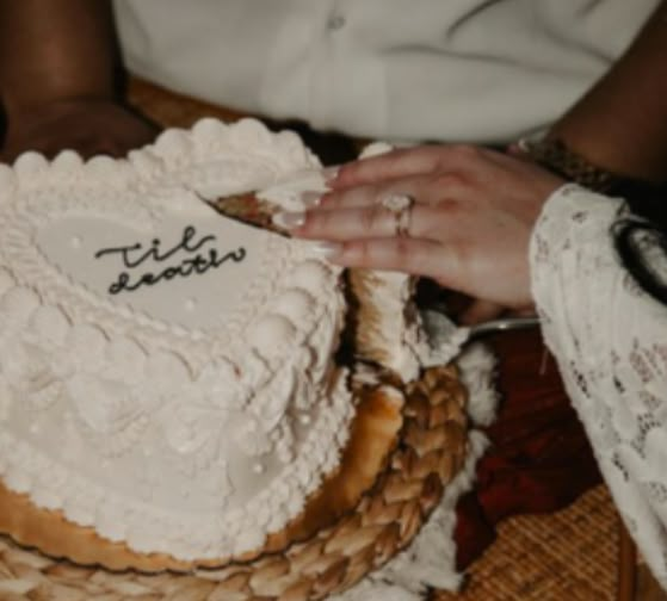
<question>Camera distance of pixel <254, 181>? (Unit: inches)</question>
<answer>Looks like 34.0 in.</answer>
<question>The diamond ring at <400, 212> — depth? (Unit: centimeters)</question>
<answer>85.7 cm from the camera.</answer>
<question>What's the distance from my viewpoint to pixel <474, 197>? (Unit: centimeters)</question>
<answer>Depth: 86.5 cm.</answer>
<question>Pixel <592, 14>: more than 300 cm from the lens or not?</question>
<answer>Nope.</answer>
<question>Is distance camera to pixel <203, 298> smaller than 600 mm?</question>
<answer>Nope.</answer>
